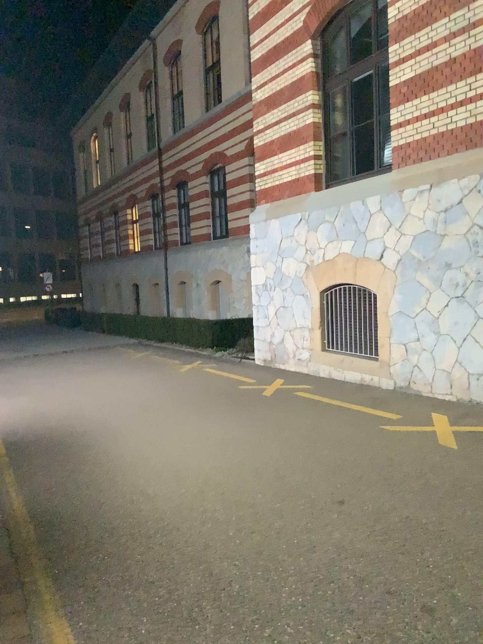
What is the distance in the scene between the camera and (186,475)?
4.57 meters

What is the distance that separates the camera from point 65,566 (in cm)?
322

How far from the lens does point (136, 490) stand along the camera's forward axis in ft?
14.1

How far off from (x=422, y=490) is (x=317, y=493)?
76 cm

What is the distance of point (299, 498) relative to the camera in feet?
12.9

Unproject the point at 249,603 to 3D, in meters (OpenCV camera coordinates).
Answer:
(0.04, 1.46, 2.70)

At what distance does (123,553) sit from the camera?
10.9ft

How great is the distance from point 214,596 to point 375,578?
85 centimetres

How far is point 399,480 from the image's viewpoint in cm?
410

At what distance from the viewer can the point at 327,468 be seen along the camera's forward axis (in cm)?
449

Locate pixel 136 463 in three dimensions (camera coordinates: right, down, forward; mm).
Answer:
(-965, 1364, 4930)

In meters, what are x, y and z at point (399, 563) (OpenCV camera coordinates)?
(0.88, 1.37, 2.95)

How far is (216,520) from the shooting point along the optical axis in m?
3.67

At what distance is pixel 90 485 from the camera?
4.43m
